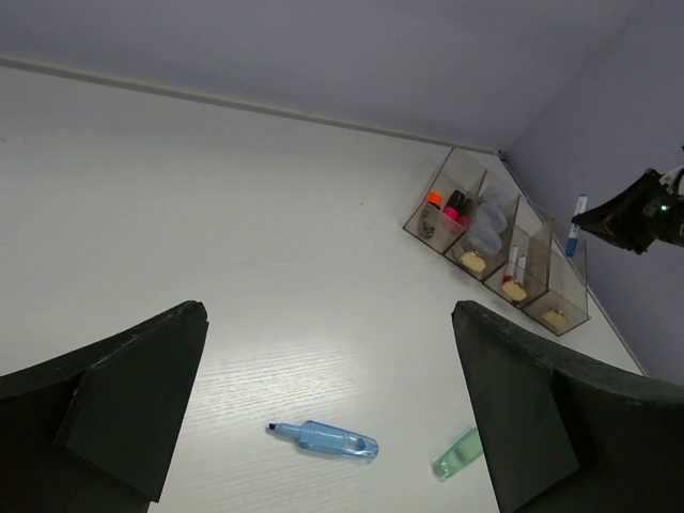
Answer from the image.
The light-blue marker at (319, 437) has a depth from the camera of 41 centimetres.
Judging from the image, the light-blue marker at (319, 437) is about 12 centimetres long.
